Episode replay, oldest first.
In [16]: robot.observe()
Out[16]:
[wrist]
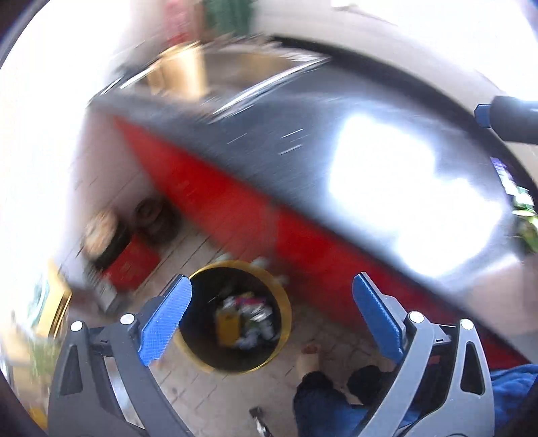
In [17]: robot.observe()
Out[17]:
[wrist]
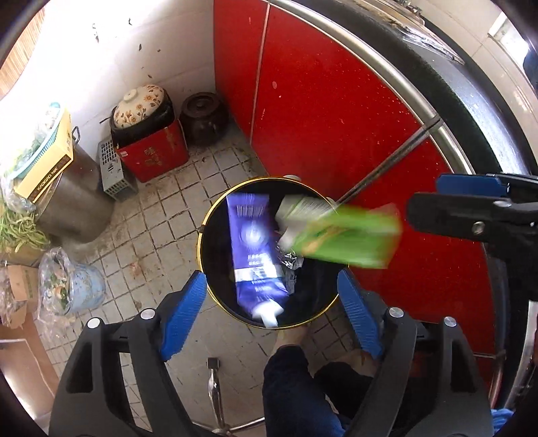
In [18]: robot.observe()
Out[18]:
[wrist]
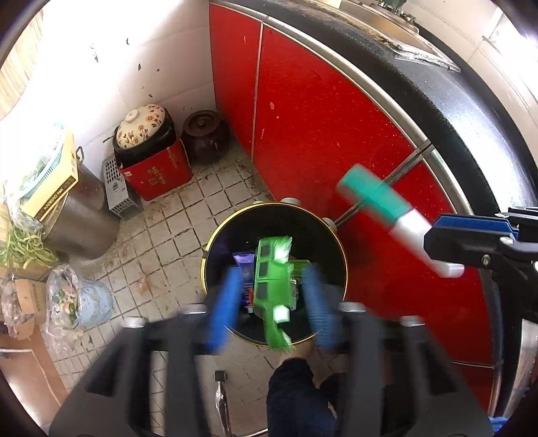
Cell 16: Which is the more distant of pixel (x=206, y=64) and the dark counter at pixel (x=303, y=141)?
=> Pixel (x=206, y=64)
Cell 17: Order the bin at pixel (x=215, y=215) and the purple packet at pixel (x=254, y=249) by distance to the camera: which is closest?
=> The purple packet
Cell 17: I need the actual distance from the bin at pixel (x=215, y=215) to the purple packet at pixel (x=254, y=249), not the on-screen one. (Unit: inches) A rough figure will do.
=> 5in
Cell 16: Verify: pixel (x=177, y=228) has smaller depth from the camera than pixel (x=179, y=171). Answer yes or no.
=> No
